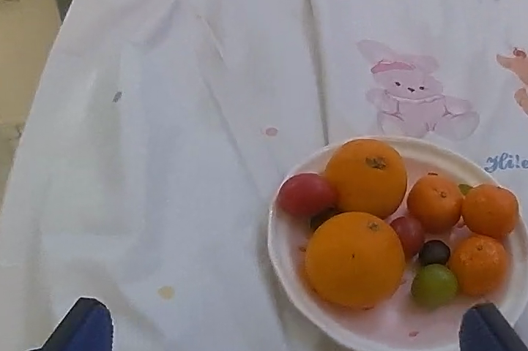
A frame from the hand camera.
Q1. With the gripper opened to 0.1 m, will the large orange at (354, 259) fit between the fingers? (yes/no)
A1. yes

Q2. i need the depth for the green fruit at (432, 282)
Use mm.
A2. Its depth is about 285 mm.

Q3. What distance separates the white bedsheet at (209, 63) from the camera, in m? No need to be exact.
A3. Roughly 0.43 m from the viewpoint.

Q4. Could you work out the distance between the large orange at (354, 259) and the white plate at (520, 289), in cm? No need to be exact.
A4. 13 cm

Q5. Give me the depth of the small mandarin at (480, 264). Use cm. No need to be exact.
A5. Estimated at 28 cm.

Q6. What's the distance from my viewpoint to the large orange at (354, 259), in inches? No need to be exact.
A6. About 10 in.

